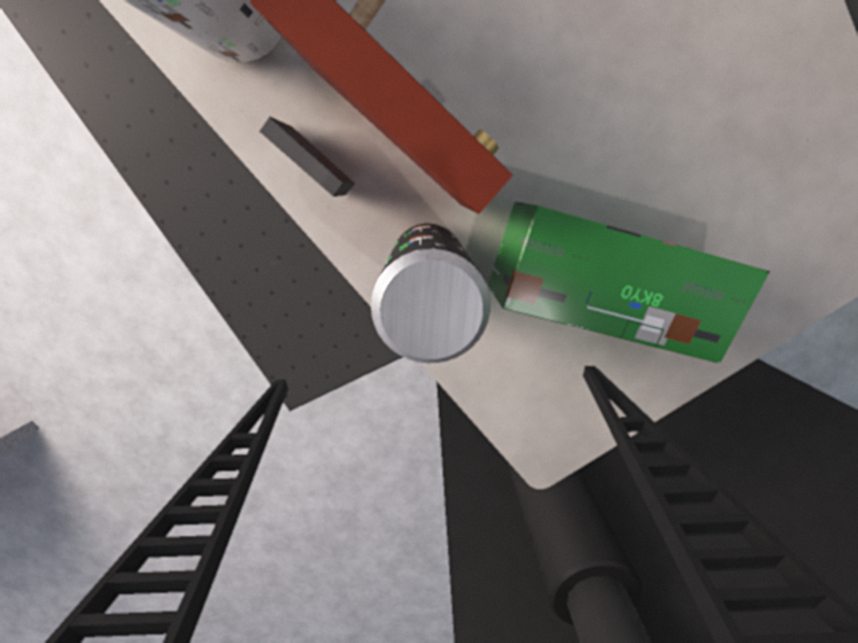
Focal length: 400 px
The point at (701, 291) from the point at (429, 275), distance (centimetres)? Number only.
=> 18.5
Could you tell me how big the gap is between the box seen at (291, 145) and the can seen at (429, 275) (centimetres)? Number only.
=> 4.7
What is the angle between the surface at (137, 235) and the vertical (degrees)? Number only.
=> 90
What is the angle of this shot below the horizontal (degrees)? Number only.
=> 71
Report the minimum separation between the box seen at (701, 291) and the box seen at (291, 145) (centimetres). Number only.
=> 11.3
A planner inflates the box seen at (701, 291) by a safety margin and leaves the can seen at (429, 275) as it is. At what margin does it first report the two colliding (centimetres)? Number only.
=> 2.3
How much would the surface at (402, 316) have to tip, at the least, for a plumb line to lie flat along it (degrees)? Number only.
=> 90
